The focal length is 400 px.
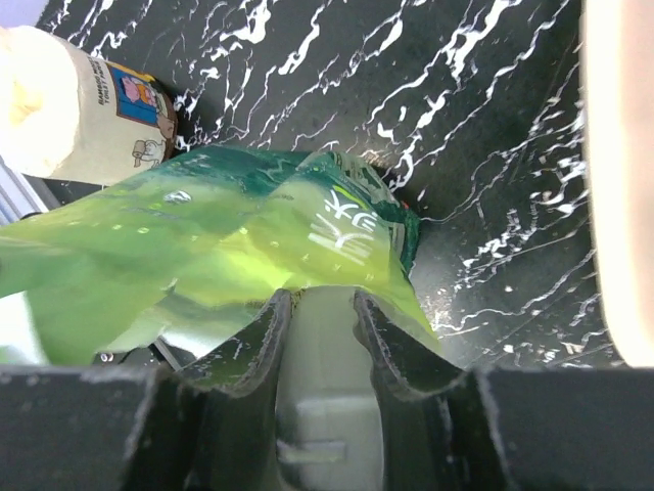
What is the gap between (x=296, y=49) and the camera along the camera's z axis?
0.358m

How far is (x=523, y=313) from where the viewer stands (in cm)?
31.5

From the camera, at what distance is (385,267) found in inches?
7.20

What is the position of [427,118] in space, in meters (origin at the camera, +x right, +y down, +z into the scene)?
(0.079, -0.107, 0.325)

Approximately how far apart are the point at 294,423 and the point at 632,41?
0.776ft

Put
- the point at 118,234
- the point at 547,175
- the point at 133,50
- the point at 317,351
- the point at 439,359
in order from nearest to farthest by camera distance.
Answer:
the point at 439,359
the point at 317,351
the point at 118,234
the point at 547,175
the point at 133,50

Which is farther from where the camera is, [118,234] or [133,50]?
[133,50]

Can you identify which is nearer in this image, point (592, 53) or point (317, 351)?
point (317, 351)

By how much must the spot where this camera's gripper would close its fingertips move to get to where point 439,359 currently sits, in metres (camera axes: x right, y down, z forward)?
(0.025, 0.004, -0.064)

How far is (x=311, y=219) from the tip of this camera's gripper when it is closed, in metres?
0.052

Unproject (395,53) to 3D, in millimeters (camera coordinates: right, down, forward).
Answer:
(54, -162, 329)

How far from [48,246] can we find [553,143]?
32.1 cm

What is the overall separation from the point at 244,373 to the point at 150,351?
1.426ft

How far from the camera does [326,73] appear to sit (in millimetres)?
351

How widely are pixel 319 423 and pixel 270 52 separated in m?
0.360

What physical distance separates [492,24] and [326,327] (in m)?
0.293

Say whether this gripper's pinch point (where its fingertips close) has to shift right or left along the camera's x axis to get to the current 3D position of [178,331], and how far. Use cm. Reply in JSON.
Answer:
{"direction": "left", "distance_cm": 5.4}

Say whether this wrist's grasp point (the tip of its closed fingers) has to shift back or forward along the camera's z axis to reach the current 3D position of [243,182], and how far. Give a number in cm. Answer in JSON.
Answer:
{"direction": "forward", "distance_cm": 9.0}

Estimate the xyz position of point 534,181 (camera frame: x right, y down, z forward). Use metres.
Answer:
(0.155, -0.052, 0.303)

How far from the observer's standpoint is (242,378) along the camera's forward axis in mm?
72

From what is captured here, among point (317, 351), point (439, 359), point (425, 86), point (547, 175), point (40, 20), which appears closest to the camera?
point (439, 359)

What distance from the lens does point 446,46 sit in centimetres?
31.5

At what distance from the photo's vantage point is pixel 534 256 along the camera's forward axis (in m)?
0.308

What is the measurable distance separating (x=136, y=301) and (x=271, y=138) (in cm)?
26.7

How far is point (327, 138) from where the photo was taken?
1.169 ft

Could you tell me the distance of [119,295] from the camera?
0.450 ft

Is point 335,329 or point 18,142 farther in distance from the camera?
point 18,142
